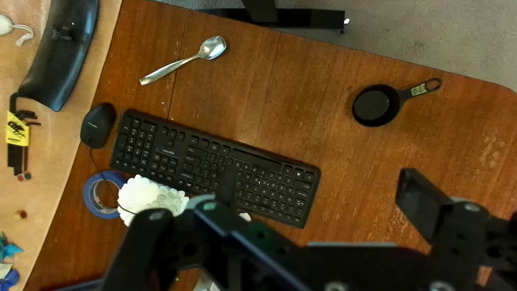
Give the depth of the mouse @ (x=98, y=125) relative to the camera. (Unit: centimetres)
approximately 64.2 cm

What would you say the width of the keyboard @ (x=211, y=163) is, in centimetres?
approximately 12.8 cm

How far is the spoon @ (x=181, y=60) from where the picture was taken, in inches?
approximately 24.6 in

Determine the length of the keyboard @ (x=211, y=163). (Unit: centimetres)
approximately 45.3 cm

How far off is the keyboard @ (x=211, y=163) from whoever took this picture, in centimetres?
approximately 64.3 cm

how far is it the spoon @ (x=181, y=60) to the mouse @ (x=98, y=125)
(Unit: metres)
approximately 0.229 m

